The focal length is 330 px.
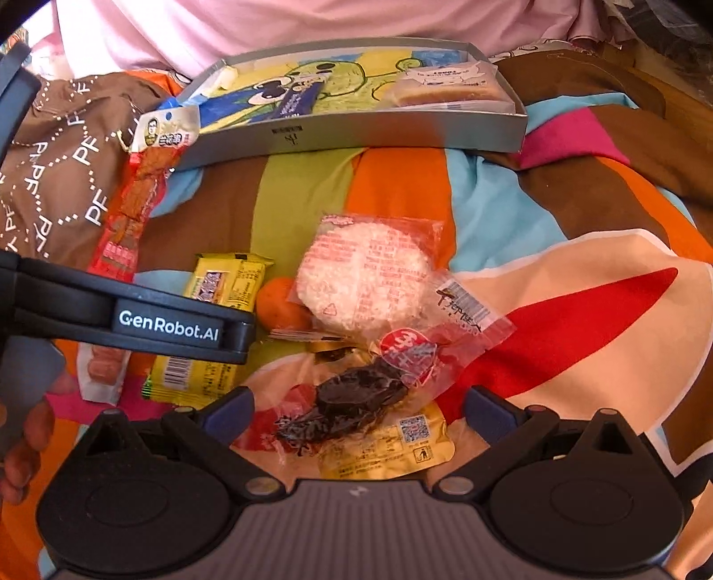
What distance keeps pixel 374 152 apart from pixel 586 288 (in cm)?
17.5

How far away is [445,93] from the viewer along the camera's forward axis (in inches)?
7.73

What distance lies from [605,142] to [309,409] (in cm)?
27.9

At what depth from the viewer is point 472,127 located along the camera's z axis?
0.672 ft

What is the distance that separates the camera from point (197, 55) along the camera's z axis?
33.3cm

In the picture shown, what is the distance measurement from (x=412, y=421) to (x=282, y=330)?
86 millimetres

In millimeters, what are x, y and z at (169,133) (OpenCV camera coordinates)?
(-160, -148, 216)

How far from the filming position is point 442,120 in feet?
0.660

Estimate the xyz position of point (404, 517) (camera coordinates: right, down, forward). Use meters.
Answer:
(0.008, 0.036, 0.048)

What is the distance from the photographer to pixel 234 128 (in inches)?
8.38

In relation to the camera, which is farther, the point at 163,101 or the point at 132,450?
the point at 163,101

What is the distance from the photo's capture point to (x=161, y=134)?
0.712 ft

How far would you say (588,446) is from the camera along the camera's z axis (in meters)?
0.060

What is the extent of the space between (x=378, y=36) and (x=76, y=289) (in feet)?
1.470

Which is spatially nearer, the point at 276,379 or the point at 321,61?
the point at 276,379

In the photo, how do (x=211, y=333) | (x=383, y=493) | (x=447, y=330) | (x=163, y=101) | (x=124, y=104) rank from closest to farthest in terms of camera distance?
(x=383, y=493) → (x=211, y=333) → (x=447, y=330) → (x=124, y=104) → (x=163, y=101)

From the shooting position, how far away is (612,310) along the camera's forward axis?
0.134m

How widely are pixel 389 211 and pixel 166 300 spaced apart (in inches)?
6.10

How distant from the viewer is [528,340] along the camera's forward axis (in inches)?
5.70

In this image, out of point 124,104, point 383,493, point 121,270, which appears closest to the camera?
point 383,493

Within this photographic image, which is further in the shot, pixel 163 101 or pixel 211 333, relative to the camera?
pixel 163 101

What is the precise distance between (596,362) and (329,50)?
459mm

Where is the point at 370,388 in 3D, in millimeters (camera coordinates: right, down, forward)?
(5, 37, 148)
